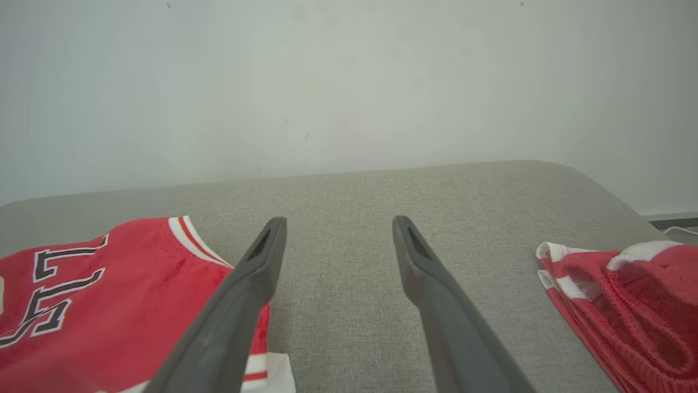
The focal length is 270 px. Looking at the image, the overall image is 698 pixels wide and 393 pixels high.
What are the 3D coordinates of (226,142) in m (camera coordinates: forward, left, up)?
(0.525, 0.240, 0.104)

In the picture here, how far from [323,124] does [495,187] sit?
31.3cm

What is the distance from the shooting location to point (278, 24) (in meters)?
0.411

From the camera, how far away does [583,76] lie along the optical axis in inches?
17.56

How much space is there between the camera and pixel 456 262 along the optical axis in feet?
0.774

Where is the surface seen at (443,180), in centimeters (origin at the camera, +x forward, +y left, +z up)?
(35.2, -12.6, 1.9)

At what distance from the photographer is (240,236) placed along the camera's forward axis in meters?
0.281

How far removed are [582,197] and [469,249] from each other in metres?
0.187

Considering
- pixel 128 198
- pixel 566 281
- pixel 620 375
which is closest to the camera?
pixel 620 375

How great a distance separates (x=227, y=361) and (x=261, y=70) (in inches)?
18.78

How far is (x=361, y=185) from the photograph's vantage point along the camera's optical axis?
0.355 meters

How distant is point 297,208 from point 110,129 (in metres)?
0.474

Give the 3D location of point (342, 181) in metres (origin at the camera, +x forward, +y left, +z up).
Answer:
(0.367, 0.008, 0.019)

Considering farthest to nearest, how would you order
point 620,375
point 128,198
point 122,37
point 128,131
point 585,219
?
point 128,131, point 122,37, point 128,198, point 585,219, point 620,375

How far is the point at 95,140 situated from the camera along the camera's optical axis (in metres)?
0.523

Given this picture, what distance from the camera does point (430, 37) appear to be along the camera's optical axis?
42.0 centimetres

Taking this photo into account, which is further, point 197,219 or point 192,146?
point 192,146

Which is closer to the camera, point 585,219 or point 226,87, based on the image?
point 585,219

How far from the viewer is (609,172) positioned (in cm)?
55.5

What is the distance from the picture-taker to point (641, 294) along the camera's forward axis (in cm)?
17.2

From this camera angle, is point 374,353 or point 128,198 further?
point 128,198

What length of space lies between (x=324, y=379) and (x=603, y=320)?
0.192 meters

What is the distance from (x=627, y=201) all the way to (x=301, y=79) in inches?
30.39
